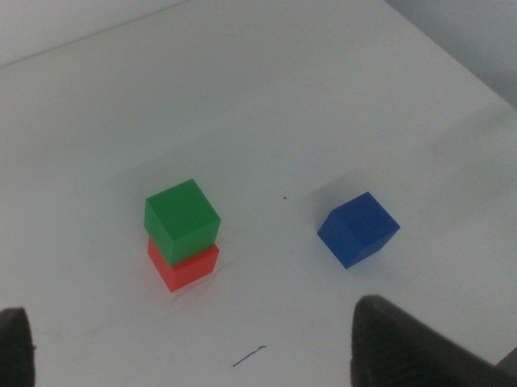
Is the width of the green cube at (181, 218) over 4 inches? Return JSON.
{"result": false}
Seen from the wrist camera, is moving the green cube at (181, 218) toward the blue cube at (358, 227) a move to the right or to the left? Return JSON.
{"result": "right"}
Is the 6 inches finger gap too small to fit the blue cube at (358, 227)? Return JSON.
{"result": false}
